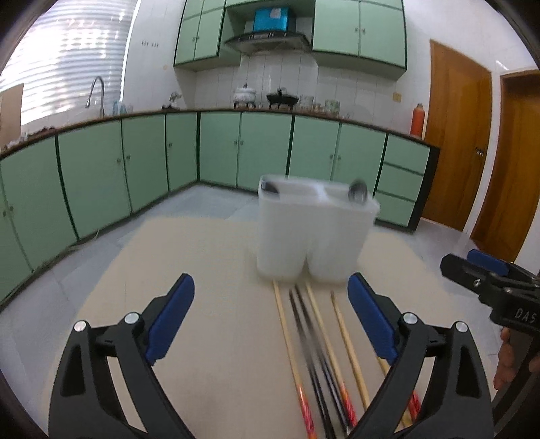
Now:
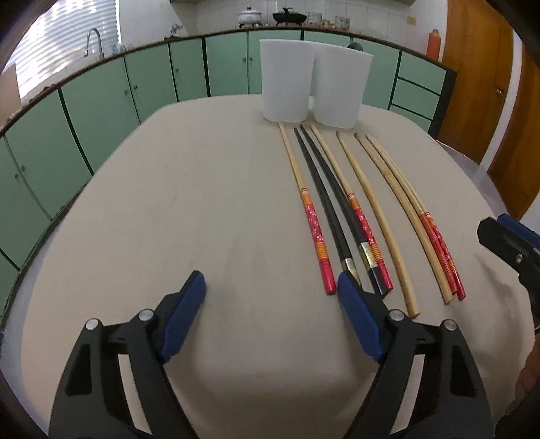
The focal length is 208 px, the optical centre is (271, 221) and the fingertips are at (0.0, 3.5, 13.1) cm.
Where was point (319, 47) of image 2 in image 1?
[322, 206]
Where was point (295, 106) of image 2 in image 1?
[291, 261]
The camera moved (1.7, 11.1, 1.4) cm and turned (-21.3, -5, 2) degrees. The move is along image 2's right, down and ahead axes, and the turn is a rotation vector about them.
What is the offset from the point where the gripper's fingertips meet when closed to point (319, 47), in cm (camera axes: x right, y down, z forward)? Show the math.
Same point in image 1: (322, 206)
Lens distortion: too large to triangulate
Depth ≈ 17.7 cm
Right of the camera ≈ 5.7 cm
Down from the camera ≈ -20.7 cm
From the fingertips = (right, down, depth) - fingertips = (5.7, -20.7, 17.7) - (0.0, 3.5, 13.1) = (5.7, -24.2, 4.6) cm
If I closed now, would that point be between the fingertips? no
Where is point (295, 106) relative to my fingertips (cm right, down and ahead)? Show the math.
Same point in image 1: (291, 261)
Lens distortion: too large to triangulate
Depth ≈ 24.8 cm
Right of the camera ≈ 3.3 cm
Down from the camera ≈ -15.6 cm
From the fingertips = (right, down, depth) - fingertips = (3.3, -15.6, 24.8) - (0.0, 3.5, 13.1) = (3.3, -19.1, 11.7) cm
If I closed now, would that point be between the fingertips? no
